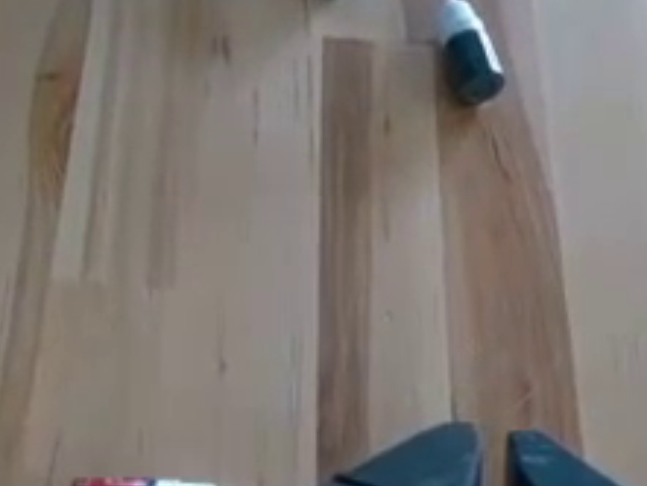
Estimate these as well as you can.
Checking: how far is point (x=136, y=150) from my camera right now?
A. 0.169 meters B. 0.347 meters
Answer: B. 0.347 meters
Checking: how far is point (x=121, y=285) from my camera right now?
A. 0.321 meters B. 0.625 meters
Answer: A. 0.321 meters
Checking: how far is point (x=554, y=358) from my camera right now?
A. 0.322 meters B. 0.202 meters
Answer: A. 0.322 meters
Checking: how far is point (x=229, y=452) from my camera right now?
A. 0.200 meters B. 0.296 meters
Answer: B. 0.296 meters
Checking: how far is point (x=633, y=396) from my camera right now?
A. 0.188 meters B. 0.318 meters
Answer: B. 0.318 meters
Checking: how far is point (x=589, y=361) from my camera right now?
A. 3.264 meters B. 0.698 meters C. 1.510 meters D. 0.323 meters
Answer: D. 0.323 meters
